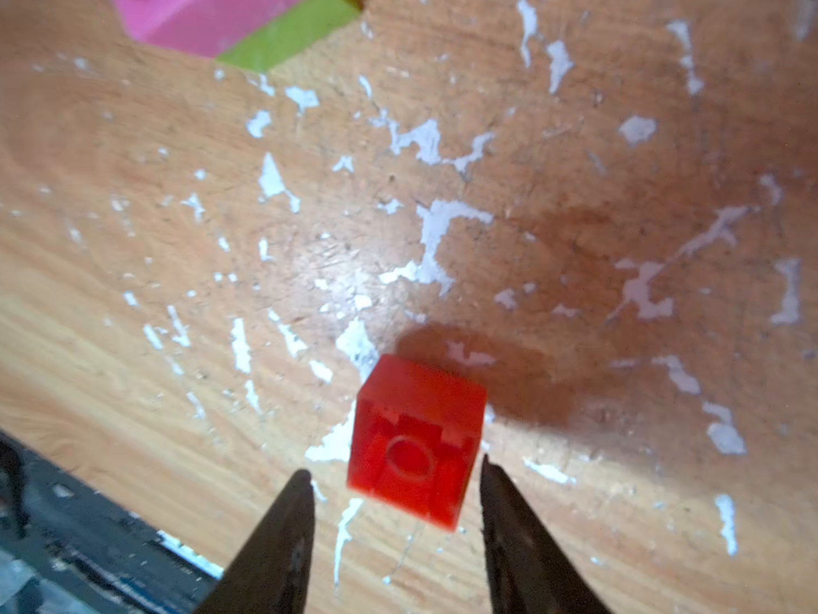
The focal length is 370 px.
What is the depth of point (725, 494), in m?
0.10
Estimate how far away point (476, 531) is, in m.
0.13
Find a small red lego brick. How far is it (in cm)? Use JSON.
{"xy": [421, 407], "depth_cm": 9.7}
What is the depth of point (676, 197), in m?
0.08
